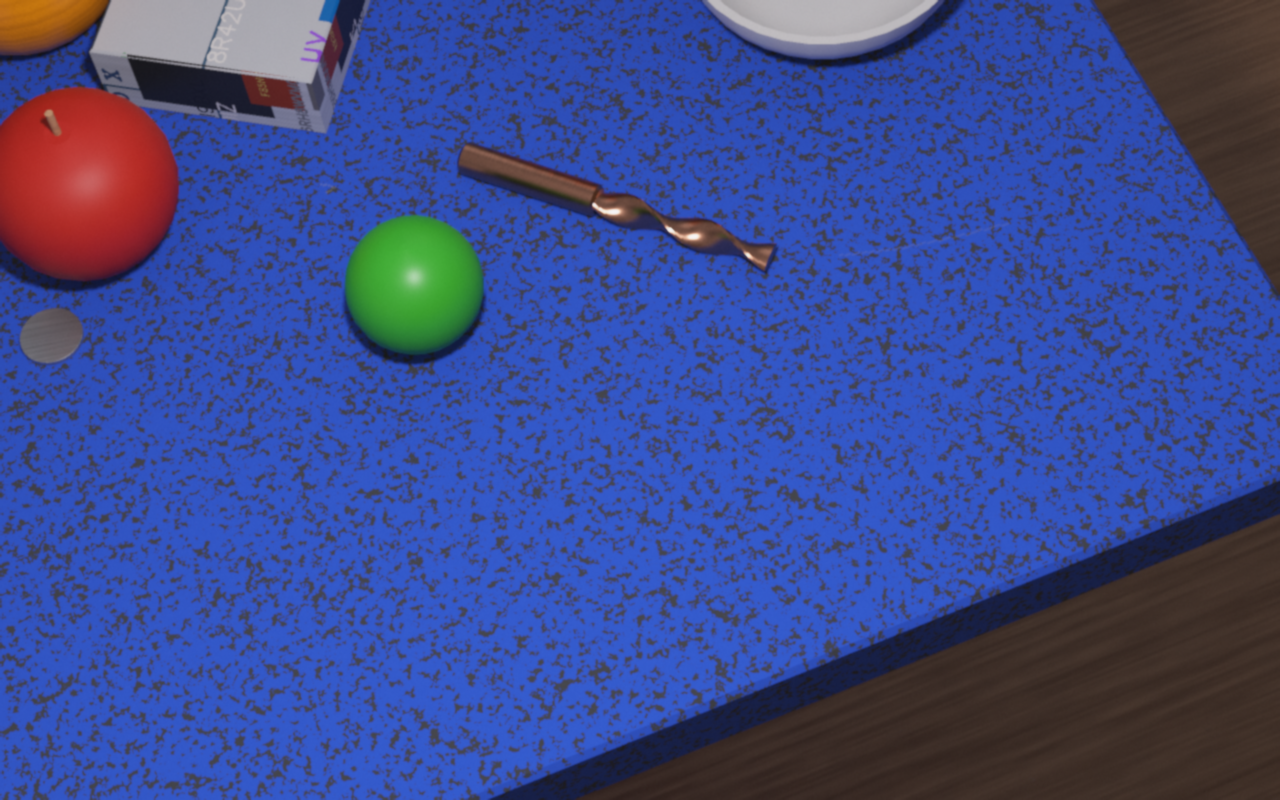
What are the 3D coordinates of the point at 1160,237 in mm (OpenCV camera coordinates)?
(163, -51, 801)

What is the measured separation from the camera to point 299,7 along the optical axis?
2.724 ft

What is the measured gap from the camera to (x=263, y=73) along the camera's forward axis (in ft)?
2.684

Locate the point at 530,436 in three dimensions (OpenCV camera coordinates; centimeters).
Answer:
(-3.4, 1.1, 78.0)

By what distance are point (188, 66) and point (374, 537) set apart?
0.172 m

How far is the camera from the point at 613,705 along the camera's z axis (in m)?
0.735

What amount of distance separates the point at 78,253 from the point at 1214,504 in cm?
35.2

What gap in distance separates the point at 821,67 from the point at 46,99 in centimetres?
25.0

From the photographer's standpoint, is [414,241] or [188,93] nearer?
[414,241]

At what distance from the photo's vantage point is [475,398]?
0.788m

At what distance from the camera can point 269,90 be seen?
825 millimetres

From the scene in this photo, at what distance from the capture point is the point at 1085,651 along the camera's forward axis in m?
1.424

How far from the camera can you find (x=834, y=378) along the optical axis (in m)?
0.783

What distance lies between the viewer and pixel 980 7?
84.9cm

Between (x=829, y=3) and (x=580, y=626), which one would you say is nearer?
(x=580, y=626)

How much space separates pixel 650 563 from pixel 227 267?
17.4 cm
